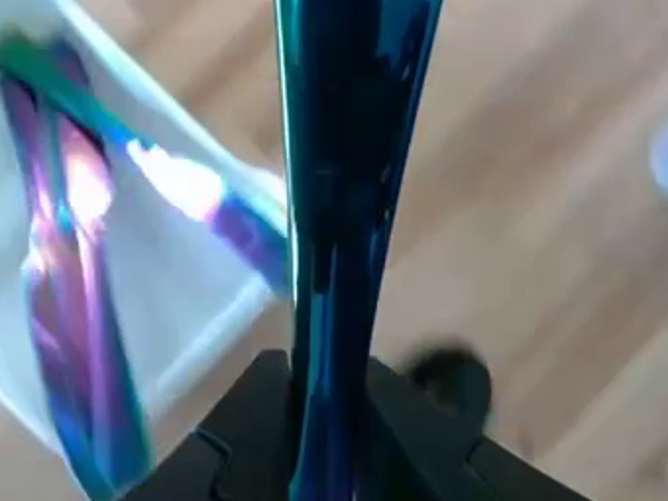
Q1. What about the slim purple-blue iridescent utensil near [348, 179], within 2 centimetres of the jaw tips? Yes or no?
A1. no

